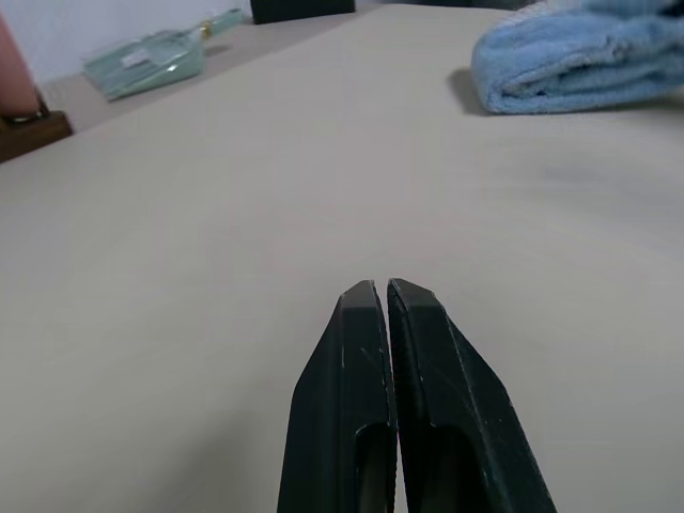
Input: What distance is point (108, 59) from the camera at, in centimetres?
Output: approx. 52.8cm
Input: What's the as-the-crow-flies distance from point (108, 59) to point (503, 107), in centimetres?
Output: approx. 48.5cm
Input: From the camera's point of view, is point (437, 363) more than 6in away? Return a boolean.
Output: false
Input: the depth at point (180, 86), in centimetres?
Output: approx. 47.7cm
